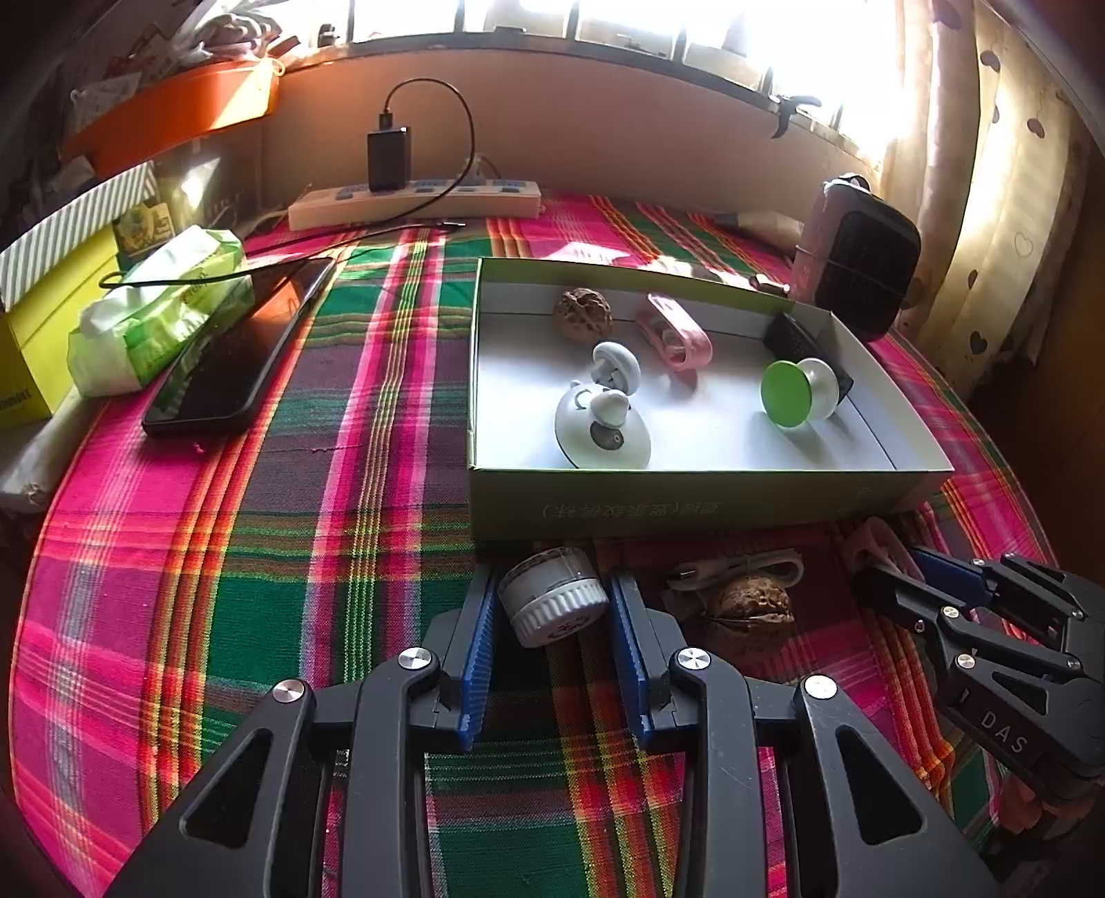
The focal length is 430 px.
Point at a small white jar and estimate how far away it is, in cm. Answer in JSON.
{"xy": [553, 603], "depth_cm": 10.1}
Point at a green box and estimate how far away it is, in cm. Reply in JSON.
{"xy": [691, 501], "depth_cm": 13.0}
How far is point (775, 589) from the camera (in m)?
0.112
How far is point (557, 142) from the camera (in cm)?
41.6
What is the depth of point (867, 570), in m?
0.134
